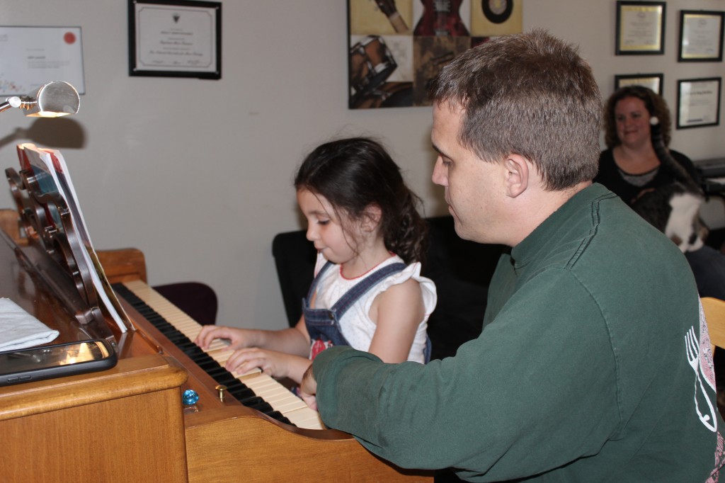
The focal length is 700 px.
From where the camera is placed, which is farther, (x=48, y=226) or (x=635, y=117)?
(x=635, y=117)

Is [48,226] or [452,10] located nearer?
[48,226]

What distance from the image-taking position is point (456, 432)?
0.84 metres

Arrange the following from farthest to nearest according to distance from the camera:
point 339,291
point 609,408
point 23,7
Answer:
point 23,7 → point 339,291 → point 609,408

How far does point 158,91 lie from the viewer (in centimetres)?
283

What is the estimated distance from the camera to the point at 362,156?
181 cm

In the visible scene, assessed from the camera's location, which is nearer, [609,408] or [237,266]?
[609,408]

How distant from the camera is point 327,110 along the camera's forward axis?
10.5 ft

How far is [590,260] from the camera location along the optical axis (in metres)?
0.90

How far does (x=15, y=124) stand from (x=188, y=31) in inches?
29.5

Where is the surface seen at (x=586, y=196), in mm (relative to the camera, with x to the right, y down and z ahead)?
(337, -68, 1053)

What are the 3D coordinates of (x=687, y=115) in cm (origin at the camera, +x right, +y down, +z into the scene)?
(201, -78, 433)

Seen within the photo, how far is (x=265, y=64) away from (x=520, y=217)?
2171mm

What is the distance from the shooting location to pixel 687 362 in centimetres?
98

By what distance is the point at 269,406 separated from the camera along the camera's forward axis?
1.33 metres

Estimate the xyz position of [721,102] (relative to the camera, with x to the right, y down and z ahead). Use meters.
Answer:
(2.31, -0.89, 4.49)

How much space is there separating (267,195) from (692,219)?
203cm

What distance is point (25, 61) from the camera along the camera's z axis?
2578 mm

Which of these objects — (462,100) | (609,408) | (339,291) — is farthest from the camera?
(339,291)

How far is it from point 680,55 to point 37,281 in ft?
12.9

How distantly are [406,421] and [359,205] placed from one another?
94 centimetres

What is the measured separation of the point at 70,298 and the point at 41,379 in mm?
549

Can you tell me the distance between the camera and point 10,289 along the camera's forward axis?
153 cm
